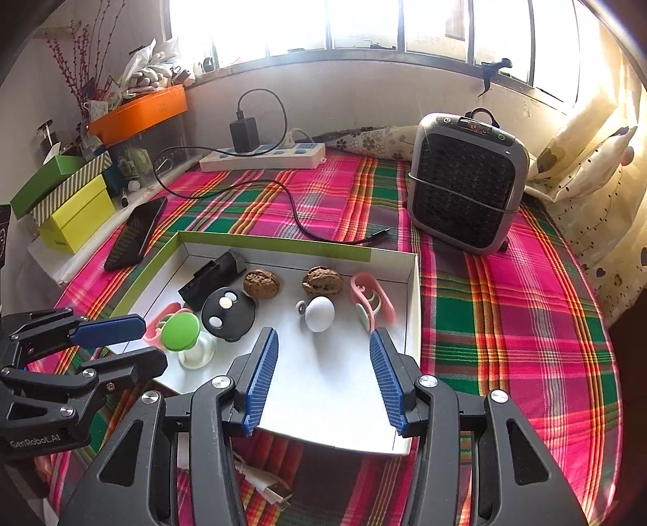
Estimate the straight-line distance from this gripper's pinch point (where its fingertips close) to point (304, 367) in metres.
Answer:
0.048

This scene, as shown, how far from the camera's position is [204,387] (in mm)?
72

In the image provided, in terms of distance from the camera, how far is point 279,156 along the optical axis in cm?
39.5

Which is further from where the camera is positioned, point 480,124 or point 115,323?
point 480,124

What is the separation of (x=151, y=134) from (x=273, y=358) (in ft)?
1.939

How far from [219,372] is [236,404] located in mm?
108

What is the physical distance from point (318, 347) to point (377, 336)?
7.5 cm

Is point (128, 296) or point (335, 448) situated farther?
point (128, 296)

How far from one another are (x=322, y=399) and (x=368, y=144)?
0.421 m

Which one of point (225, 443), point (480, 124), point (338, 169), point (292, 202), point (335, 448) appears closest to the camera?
point (225, 443)

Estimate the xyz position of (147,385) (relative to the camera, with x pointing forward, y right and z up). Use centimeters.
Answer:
(15.1, -14.3, -9.4)

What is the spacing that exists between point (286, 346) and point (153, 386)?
11.9 cm

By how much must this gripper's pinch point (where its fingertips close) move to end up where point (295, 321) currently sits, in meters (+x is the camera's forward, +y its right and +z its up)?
(0.062, -0.021, -0.003)

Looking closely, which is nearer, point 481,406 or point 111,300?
point 481,406

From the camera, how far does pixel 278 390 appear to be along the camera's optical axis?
0.500ft

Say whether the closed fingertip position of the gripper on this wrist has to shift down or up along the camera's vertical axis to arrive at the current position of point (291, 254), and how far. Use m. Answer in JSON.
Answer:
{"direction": "up", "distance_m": 0.051}

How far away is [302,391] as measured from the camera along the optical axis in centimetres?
15.2

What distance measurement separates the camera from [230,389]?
2.88 inches

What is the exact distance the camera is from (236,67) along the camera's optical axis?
1.290 feet

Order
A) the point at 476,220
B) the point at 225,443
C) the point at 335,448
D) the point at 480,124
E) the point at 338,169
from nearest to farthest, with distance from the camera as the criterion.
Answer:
the point at 225,443 < the point at 335,448 < the point at 480,124 < the point at 476,220 < the point at 338,169

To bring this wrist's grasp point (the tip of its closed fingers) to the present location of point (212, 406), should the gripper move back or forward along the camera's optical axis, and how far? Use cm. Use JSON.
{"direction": "back", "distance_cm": 6.5}

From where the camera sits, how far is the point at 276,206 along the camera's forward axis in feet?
1.026

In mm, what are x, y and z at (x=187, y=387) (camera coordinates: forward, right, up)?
(151, -100, -86)

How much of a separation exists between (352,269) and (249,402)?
0.156m

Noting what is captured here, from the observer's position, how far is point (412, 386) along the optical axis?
74 mm

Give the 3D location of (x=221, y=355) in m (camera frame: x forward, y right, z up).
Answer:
(0.171, -0.076, -0.064)

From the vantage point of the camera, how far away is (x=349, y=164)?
0.411 m
